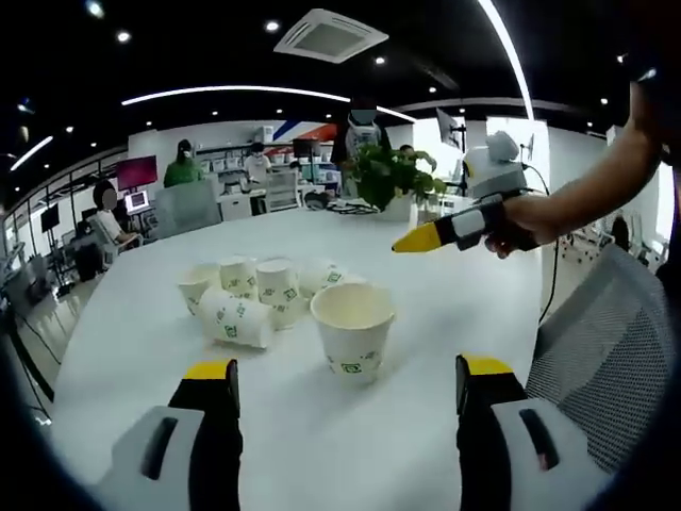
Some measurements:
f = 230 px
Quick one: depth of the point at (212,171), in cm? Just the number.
399.2
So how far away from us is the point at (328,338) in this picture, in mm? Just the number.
173
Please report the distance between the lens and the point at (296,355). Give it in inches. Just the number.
9.6
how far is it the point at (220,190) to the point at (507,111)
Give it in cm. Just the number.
698.0
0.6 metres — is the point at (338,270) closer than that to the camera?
yes
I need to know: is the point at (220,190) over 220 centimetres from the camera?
yes
